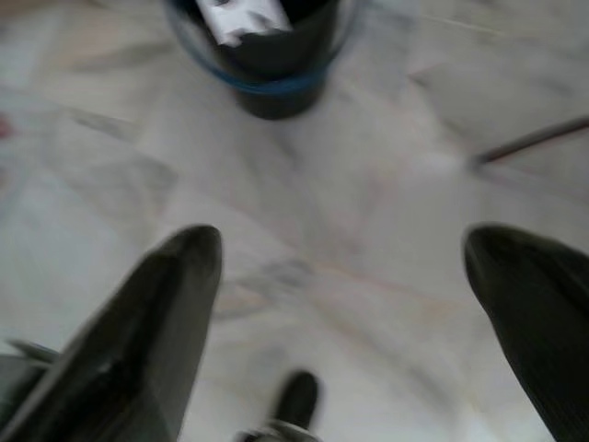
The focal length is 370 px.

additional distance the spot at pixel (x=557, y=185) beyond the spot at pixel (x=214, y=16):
29 cm.
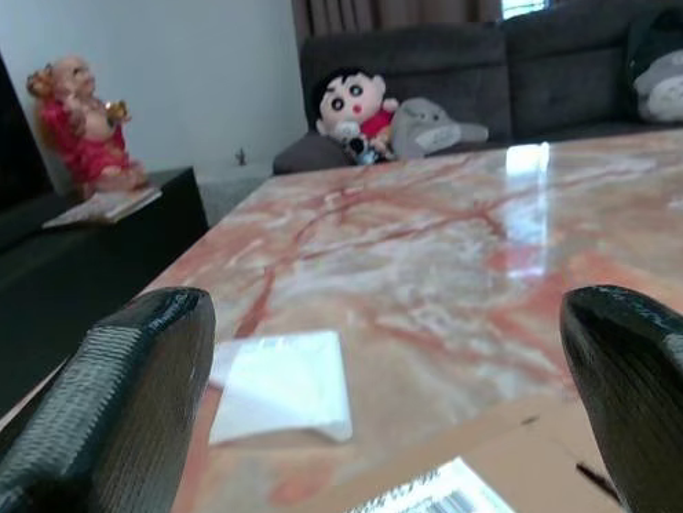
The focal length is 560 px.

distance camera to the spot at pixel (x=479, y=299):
44 cm.
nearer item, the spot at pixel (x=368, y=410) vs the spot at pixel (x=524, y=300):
The spot at pixel (x=368, y=410).
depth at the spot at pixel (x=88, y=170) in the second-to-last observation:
83 cm.
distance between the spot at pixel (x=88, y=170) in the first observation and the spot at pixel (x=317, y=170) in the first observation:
51 cm.
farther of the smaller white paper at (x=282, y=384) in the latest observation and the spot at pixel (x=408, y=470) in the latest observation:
The smaller white paper at (x=282, y=384) in the latest observation.
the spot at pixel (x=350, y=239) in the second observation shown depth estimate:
61 cm.
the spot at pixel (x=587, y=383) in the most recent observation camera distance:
9 cm.
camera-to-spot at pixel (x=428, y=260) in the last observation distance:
53 cm.
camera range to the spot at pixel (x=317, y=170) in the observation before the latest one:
81 cm.
